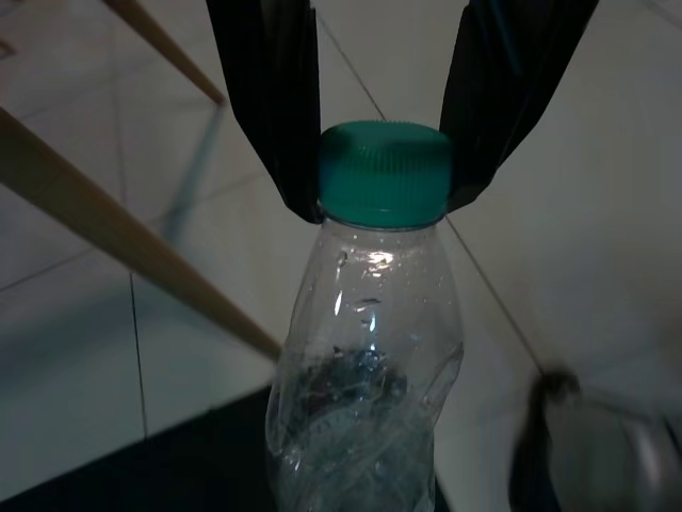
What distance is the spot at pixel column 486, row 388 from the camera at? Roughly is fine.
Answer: 53 centimeters
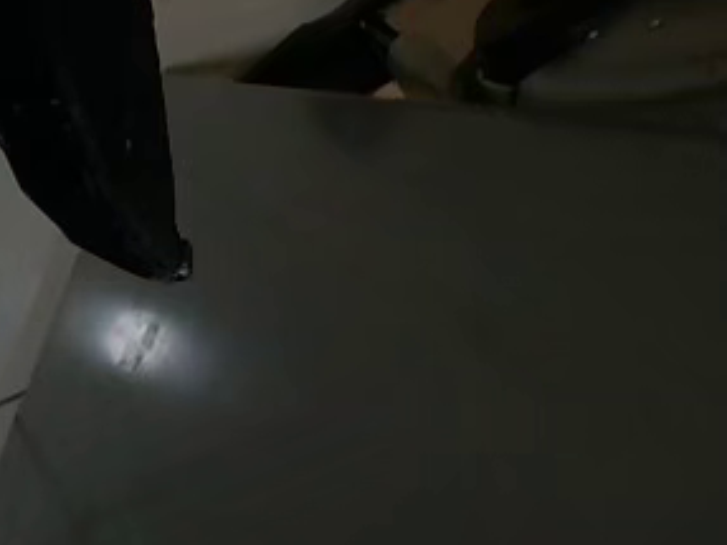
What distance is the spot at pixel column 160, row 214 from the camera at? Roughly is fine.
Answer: 11 centimeters
